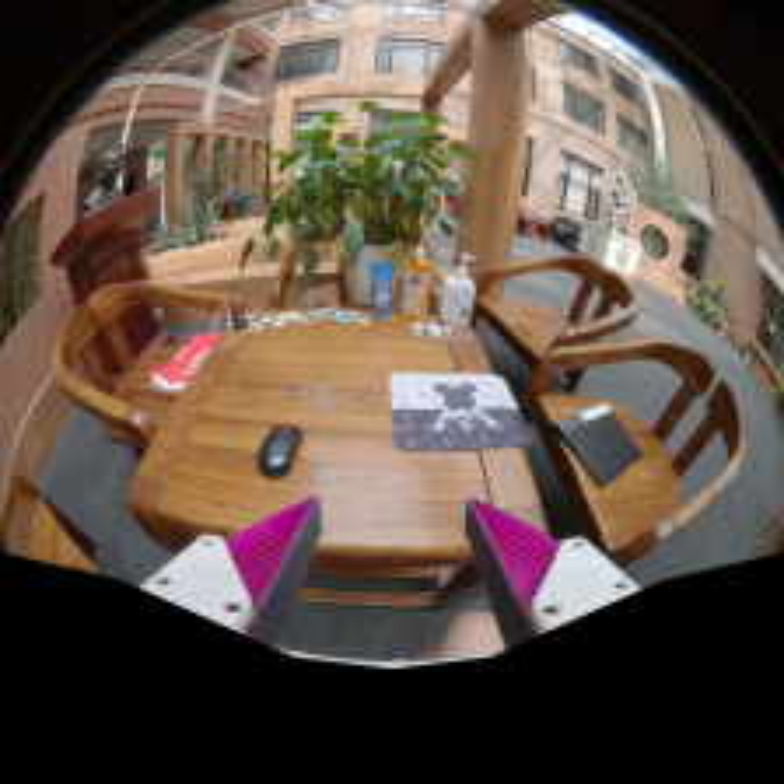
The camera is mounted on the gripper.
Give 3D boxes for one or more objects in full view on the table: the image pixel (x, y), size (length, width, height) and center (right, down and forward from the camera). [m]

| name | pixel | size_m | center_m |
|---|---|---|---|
| black computer mouse | [278, 449] | [0.089, 0.053, 0.027] | [-0.173, 0.092, 0.448] |

